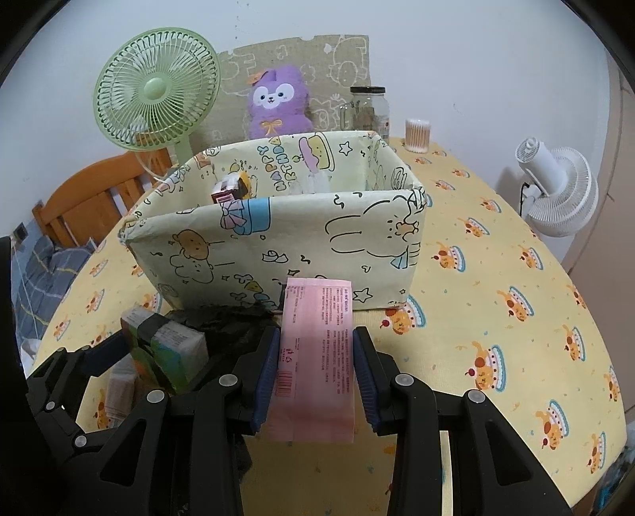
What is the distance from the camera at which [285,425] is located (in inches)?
3.61

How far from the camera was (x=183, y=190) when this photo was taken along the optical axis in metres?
0.197

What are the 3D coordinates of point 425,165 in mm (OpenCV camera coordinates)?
(204, -198, 391)

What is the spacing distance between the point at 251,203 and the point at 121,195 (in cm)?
81.0

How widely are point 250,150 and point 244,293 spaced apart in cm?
15.9

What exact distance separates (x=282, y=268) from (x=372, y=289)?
6.0cm

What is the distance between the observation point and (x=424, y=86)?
0.432m

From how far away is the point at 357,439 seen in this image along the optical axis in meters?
0.117

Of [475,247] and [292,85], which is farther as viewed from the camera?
[292,85]

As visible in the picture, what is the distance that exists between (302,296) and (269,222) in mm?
46

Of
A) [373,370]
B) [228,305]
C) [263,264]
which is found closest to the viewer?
[373,370]

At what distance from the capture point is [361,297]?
0.165 m

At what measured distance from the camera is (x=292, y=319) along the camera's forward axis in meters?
0.127

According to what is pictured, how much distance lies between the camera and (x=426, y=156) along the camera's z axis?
427 mm

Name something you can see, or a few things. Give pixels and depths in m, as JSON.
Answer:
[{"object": "flat pink paper packet", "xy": [316, 357], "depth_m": 0.111}]

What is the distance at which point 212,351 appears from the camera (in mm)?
133

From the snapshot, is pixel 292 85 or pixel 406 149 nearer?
pixel 292 85

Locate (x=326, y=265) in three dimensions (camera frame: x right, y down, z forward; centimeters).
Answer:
(0.7, -0.4, 14.6)
